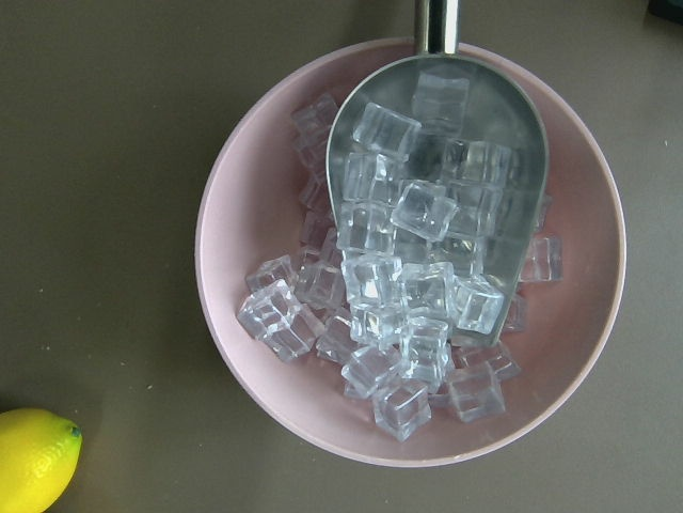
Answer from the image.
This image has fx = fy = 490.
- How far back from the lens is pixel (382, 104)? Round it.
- ~23 centimetres
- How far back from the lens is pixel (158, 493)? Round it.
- ~34 centimetres
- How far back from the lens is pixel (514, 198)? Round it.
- ~23 centimetres
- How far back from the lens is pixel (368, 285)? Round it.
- ~24 centimetres
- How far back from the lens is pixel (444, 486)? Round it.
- ~34 centimetres
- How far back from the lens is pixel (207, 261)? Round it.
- ~24 centimetres
